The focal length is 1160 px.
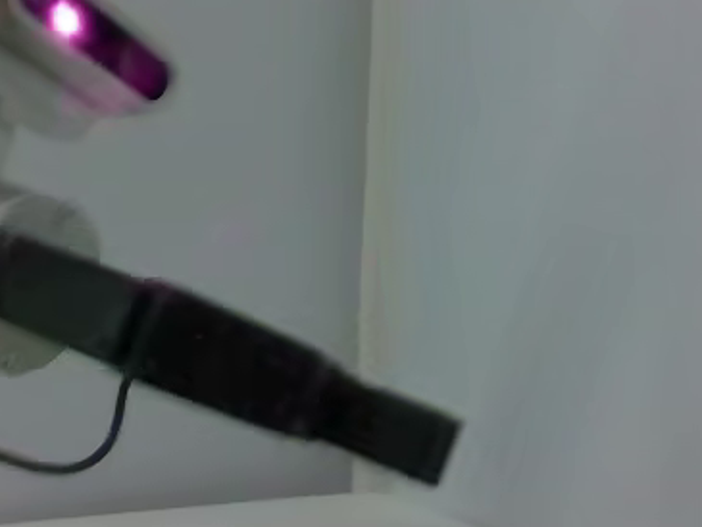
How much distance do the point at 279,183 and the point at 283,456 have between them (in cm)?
20.5

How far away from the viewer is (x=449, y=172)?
0.805 metres

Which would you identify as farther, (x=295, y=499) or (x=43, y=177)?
(x=295, y=499)

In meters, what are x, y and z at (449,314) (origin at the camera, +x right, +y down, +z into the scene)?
(0.068, 0.035, 0.814)

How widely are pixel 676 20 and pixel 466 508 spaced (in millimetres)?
358

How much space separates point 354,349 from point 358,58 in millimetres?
217

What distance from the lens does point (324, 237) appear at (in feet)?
2.815

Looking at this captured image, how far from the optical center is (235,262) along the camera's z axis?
2.694 ft

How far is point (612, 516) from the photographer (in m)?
0.702

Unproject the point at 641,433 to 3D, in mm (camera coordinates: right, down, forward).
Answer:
(165, 97, 679)

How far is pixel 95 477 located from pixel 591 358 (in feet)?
1.116

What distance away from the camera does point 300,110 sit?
0.833 meters

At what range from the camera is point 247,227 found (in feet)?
2.697

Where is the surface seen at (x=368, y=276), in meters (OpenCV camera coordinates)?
(0.013, 0.009, 0.876)

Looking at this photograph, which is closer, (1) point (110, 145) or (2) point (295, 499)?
(1) point (110, 145)

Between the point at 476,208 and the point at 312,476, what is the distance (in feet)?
0.815

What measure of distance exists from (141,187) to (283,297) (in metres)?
0.139

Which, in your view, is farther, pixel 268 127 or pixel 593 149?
pixel 268 127

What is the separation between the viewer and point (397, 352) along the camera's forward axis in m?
0.863

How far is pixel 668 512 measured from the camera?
66.6 cm

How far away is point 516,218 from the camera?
0.753 metres
